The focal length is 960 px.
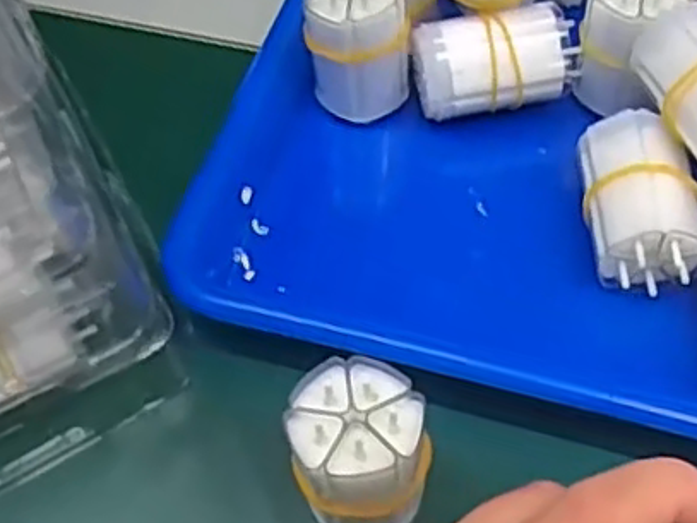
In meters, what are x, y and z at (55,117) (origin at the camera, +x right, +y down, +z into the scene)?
(-0.112, -0.055, 0.370)

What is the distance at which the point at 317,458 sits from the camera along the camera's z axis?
10.71 inches

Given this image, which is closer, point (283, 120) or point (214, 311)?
point (214, 311)

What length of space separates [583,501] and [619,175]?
154 millimetres

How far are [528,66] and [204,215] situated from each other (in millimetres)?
139

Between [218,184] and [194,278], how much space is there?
0.136 feet

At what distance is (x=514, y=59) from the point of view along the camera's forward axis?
0.376m

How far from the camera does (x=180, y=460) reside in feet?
1.116

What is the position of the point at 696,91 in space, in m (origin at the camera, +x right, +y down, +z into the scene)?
(0.119, -0.058, 0.325)

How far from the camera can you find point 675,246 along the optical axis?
329 mm

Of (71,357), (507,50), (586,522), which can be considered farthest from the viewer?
(507,50)

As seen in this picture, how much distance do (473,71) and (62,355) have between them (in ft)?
0.613

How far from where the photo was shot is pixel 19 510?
335 mm

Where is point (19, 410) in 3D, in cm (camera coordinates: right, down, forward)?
(-11.2, 5.1, 33.0)

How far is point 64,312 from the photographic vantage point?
34.4 cm

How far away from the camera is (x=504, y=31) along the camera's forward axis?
0.375 m

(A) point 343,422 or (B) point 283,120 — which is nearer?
(A) point 343,422

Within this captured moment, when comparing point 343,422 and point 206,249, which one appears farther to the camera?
point 206,249

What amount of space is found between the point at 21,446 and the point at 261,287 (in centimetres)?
10.1

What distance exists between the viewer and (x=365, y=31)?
36.6 cm

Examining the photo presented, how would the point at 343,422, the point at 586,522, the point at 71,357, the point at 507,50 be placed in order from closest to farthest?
the point at 586,522
the point at 343,422
the point at 71,357
the point at 507,50

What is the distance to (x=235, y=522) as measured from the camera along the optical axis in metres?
0.325
